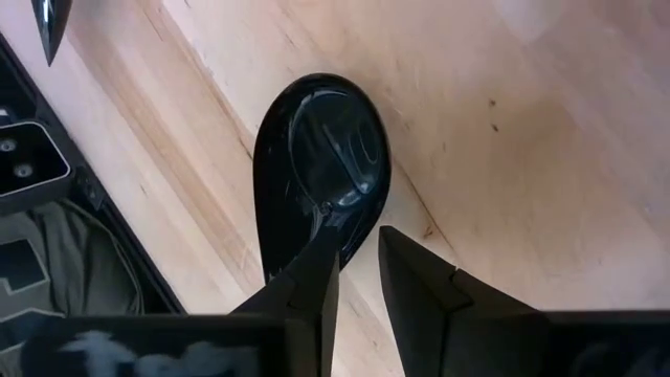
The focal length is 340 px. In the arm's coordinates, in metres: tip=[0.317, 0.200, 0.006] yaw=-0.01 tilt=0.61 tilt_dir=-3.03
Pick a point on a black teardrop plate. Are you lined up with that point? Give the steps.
Black teardrop plate: at (321, 169)
Spot straight below the gripper: (373, 237)
Gap right in the picture ≈ -0.020 m
Gap up in the picture ≈ 0.020 m
Picture right, in the arm's axes = (cos(yaw), sin(yaw)) = (cos(-0.01), sin(-0.01)) = (1.000, -0.010)
Picture up, in the arm's axes = (-sin(yaw), cos(yaw)) = (0.010, 1.000)
Move = gap right * picture right + gap up * picture up = -0.020 * (1.000, -0.010) + 0.020 * (0.010, 1.000) = (-0.020, 0.020) m
Target = tip + move = (0.317, 0.200) + (-0.020, 0.020) = (0.297, 0.220) m
Length of the move = sqrt((-0.020)^2 + 0.020^2) = 0.028 m
Lined up (within 0.02 m)? 0.028 >= 0.02, so no
